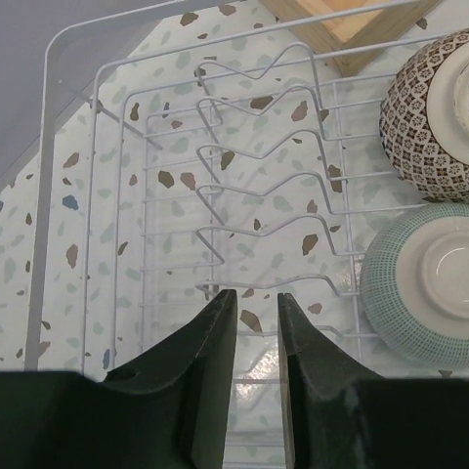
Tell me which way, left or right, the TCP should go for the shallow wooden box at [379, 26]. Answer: Right
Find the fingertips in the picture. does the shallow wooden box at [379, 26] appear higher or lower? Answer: Higher
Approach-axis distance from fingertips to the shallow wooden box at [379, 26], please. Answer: ~0.238m
